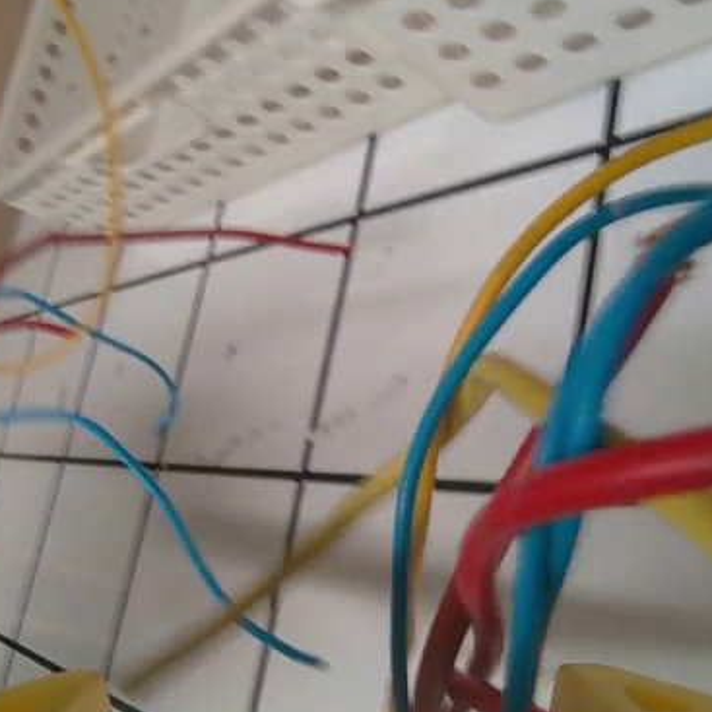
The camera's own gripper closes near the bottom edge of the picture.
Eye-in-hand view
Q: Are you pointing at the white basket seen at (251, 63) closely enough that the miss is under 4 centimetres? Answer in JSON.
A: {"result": false}
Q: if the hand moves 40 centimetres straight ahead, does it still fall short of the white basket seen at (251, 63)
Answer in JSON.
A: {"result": false}
